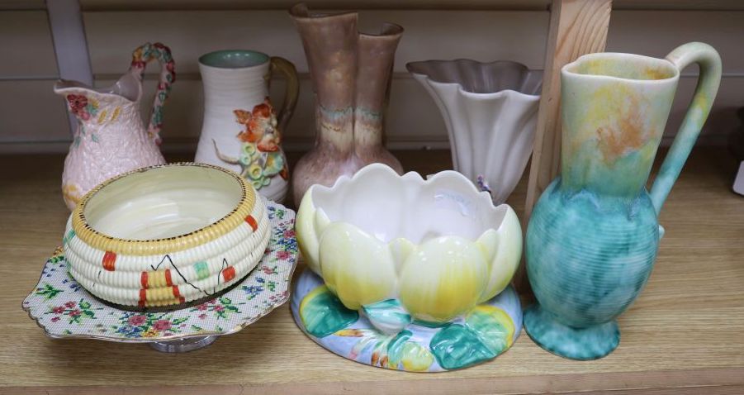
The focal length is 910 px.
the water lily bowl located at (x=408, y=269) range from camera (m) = 0.817
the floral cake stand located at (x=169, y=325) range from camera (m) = 0.796
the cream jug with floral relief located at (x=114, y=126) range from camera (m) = 0.989
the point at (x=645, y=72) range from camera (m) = 0.815
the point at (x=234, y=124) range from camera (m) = 1.029
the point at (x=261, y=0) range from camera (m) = 1.172
